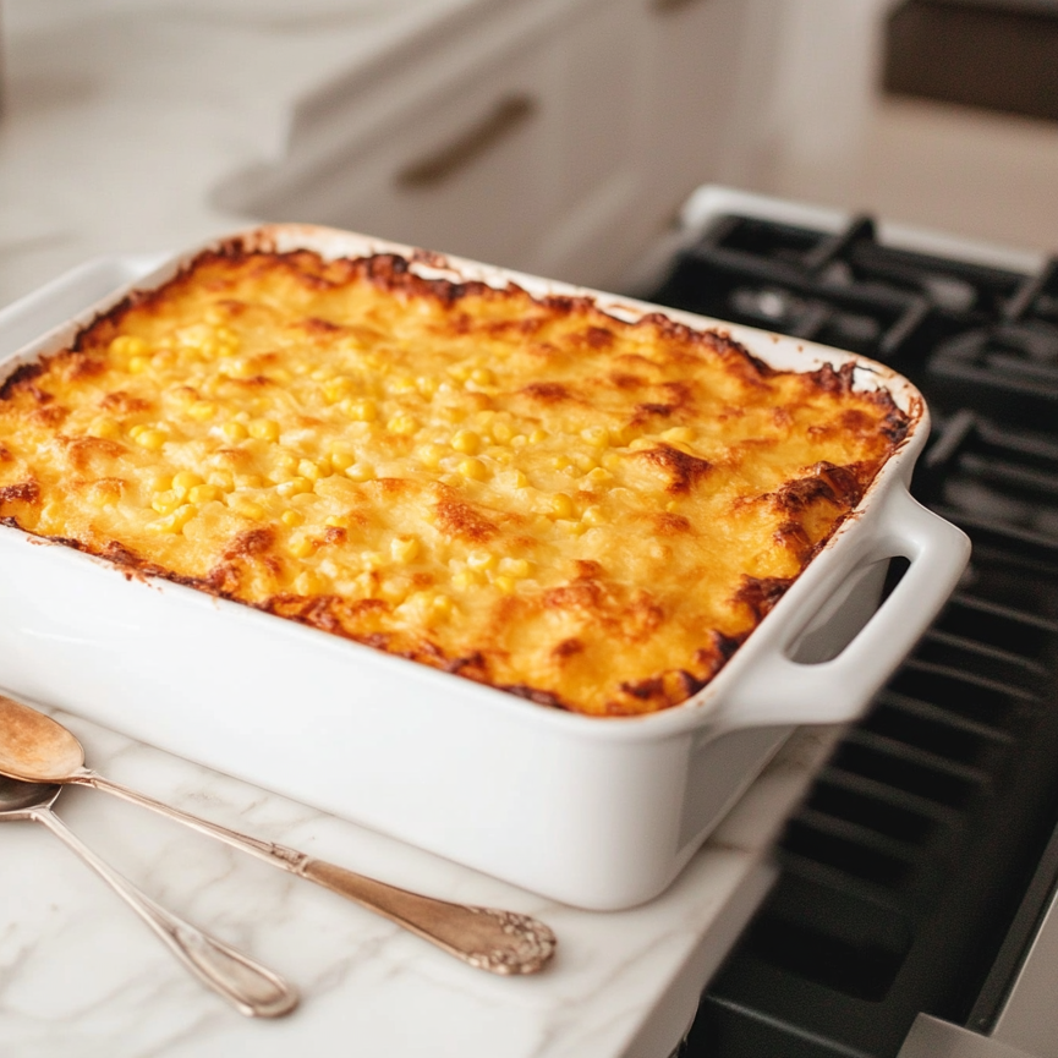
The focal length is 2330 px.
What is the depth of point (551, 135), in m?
1.501
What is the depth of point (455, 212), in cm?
139.2
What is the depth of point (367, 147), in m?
1.276
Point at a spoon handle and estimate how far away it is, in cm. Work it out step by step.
Position in the image: (382, 898)
Edge pixels: (75, 780), (549, 961)
Apparent size = √((549 − 75)² + (961 − 780)²) = 507 px
Real size ≈ 15.1 cm
Distance from the camera = focal length × real size ÷ apparent size = 2330 × 15.1 ÷ 507 = 69.4 cm
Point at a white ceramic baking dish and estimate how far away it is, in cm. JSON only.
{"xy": [407, 708], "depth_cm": 68.5}
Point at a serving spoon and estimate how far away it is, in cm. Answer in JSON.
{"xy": [62, 765], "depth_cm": 74.5}
